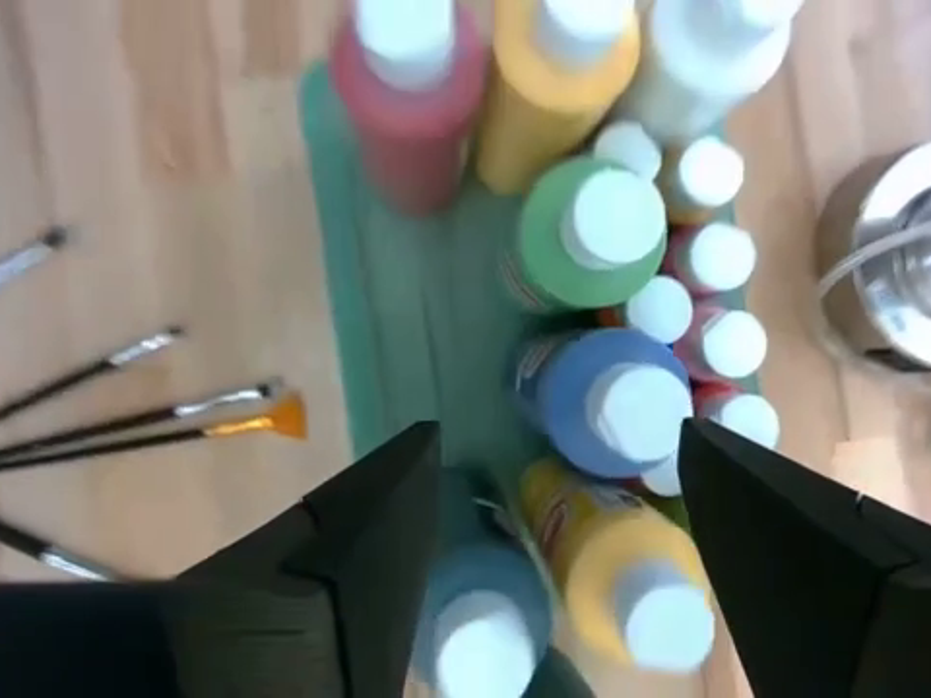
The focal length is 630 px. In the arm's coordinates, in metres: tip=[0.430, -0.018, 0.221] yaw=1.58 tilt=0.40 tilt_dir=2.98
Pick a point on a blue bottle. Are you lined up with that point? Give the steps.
Blue bottle: pixel (606, 396)
Spot straight below the gripper: (504, 392)
Error right in the image ~ 0.020 m
Error up in the image ~ 0.007 m
Image right, in the arm's axes = (cos(yaw), sin(yaw)) = (cos(1.58), sin(1.58)) = (-0.009, 1.000)
Image up, in the arm's axes = (-sin(yaw), cos(yaw)) = (-1.000, -0.009)
Move = error right * image right + error up * image up = 0.020 * (-0.009, 1.000) + 0.007 * (-1.000, -0.009) = (-0.007, 0.020) m
Target = tip + move = (0.430, -0.018) + (-0.007, 0.020) = (0.423, 0.002) m
Distance to move = sqrt((-0.007)**2 + 0.020**2) = 0.021 m
Lined up (within 0.02 m)? 0.021 >= 0.02, so no
